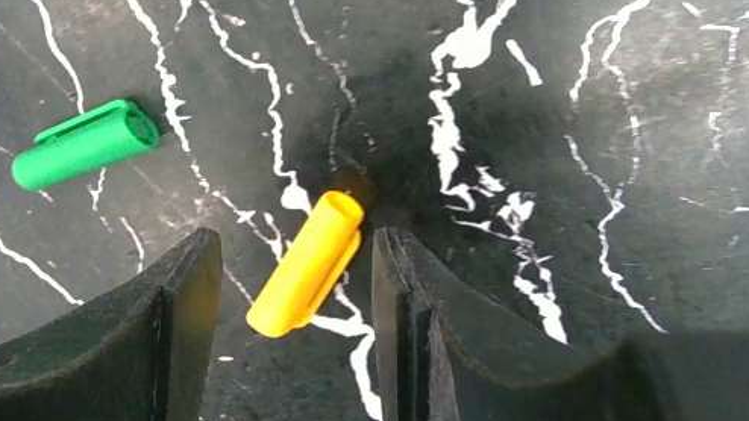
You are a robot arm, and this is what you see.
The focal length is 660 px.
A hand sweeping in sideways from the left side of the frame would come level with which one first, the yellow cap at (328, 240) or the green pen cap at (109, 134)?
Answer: the green pen cap
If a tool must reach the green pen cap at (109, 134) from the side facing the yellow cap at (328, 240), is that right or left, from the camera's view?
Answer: right
